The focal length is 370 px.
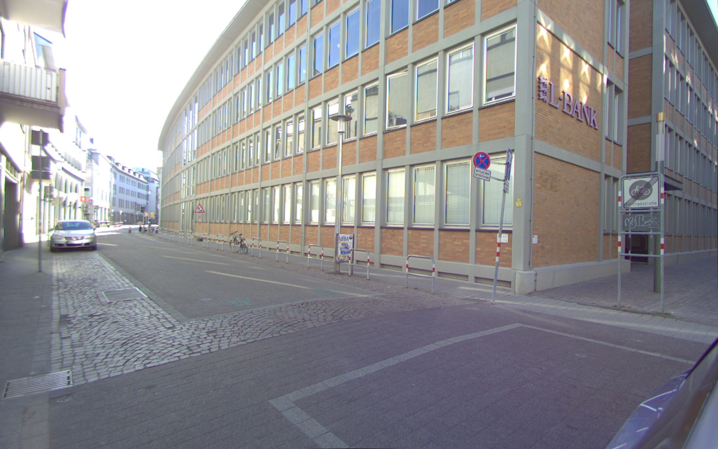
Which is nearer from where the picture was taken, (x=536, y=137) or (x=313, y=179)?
(x=536, y=137)

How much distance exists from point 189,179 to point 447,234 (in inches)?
1220

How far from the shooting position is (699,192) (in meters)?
22.6

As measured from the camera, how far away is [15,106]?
1001cm

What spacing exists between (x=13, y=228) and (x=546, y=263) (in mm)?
22500

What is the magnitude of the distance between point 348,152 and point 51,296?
33.3ft

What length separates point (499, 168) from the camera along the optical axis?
388 inches

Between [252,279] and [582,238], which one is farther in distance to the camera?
[582,238]

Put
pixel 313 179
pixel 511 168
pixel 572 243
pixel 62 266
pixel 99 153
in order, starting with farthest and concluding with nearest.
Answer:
1. pixel 99 153
2. pixel 313 179
3. pixel 62 266
4. pixel 572 243
5. pixel 511 168

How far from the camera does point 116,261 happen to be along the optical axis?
41.9 ft

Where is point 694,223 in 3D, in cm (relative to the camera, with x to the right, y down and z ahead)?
(2007, 16, 2190)

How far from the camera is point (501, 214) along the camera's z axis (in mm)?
9754

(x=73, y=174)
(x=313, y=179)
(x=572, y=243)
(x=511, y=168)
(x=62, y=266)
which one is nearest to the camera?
(x=511, y=168)

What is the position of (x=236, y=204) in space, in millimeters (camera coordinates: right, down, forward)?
(-7666, -1000, 24123)

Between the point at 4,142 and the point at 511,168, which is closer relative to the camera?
the point at 511,168

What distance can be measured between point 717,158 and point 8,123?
131 ft

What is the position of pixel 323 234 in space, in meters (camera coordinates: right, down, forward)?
(-1.32, 0.61, 15.88)

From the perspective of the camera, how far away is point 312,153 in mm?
16711

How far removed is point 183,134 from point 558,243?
124 ft

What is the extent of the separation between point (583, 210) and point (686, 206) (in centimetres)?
1427

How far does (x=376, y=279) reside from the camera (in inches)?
417

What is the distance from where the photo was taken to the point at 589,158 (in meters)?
11.6

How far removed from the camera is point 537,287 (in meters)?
9.01
